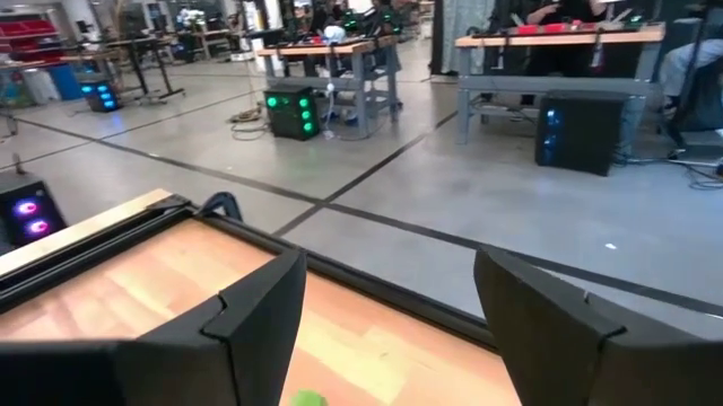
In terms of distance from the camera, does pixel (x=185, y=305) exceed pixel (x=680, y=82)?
Nope.
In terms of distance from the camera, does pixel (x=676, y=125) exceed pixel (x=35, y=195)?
Yep.
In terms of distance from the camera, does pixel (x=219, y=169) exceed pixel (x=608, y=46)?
Yep.
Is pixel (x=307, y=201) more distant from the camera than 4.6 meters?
Nope.
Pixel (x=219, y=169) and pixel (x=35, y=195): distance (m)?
1.32 meters.
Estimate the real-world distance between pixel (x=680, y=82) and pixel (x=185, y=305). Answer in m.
3.37 meters.
